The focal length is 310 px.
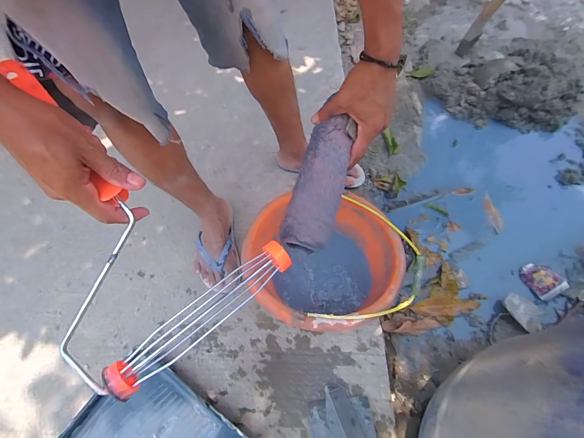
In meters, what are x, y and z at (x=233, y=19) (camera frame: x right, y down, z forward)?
(-0.096, -0.323, 0.500)

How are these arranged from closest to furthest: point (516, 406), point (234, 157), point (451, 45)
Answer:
point (516, 406), point (234, 157), point (451, 45)

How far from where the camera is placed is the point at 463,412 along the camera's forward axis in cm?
43.0

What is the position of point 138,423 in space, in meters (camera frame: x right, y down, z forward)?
(-0.292, 0.389, 0.584)

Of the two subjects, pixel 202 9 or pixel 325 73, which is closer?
pixel 202 9

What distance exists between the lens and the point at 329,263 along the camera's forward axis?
0.669 metres

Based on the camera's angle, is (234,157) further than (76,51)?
Yes

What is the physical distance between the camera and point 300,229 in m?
0.372

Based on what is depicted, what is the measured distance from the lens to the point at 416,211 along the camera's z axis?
0.972m

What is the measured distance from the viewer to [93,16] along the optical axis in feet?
1.226

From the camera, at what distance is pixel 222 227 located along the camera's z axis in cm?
74.7

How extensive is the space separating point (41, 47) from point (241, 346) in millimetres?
601

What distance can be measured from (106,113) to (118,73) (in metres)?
0.065

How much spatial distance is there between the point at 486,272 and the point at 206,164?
86.5cm

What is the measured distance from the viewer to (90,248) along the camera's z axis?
807 millimetres

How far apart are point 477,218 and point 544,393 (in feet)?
2.460

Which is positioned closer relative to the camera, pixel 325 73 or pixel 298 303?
pixel 298 303

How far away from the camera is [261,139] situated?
980mm

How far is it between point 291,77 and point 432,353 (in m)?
0.731

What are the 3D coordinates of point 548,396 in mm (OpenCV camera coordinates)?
(245, 169, 299)

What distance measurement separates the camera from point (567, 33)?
1.396m

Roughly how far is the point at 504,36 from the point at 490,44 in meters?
0.072

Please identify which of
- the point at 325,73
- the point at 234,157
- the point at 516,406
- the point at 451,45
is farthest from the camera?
the point at 451,45
